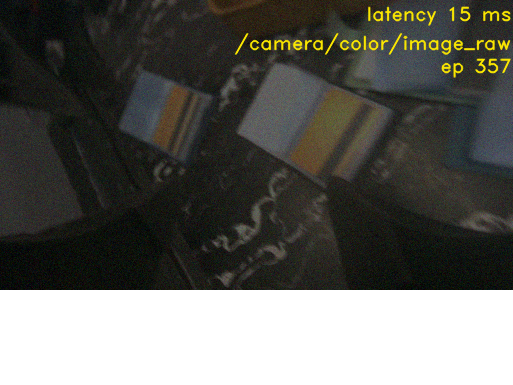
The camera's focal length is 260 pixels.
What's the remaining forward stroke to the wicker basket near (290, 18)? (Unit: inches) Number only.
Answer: 8.1
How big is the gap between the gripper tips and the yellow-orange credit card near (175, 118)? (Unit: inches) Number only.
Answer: 9.5
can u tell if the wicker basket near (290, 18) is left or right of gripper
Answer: right
